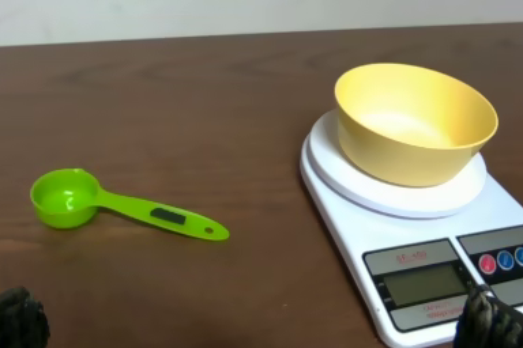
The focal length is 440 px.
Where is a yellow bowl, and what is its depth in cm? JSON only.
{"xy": [417, 117], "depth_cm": 38.1}
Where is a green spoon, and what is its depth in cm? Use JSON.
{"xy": [68, 196], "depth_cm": 32.7}
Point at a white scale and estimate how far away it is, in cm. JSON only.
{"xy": [432, 239], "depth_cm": 30.3}
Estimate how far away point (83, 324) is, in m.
0.259
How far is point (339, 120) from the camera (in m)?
0.328
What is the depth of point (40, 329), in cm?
9.7
